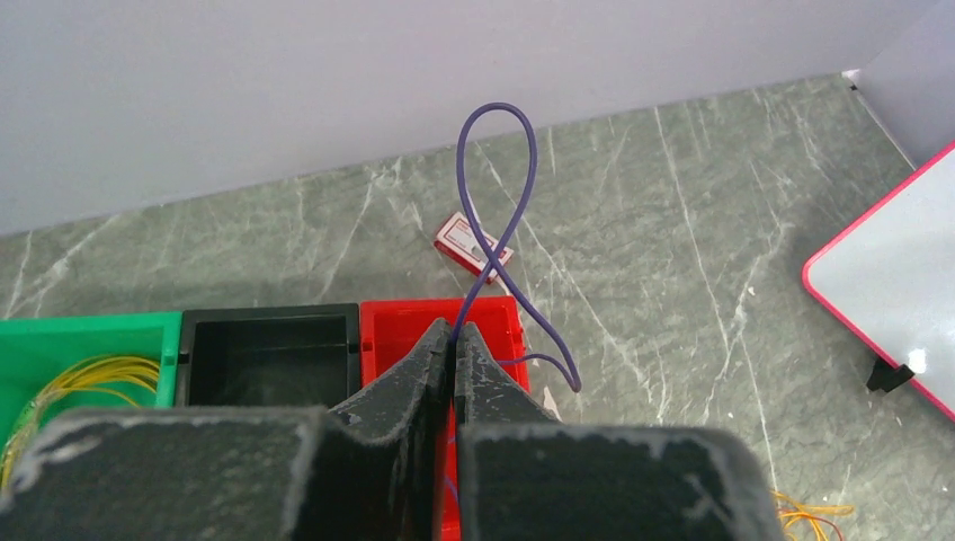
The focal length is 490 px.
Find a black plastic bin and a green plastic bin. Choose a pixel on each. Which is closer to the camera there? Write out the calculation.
Black plastic bin: pixel (264, 355), depth ≈ 40.7 cm
Green plastic bin: pixel (44, 344), depth ≈ 32.7 cm
Comparison: 32.7 < 40.7
Answer: green plastic bin
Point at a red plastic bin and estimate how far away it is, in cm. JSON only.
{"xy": [395, 320], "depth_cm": 37.0}
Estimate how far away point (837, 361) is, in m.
0.503
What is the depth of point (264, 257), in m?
0.444
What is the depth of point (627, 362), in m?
0.463
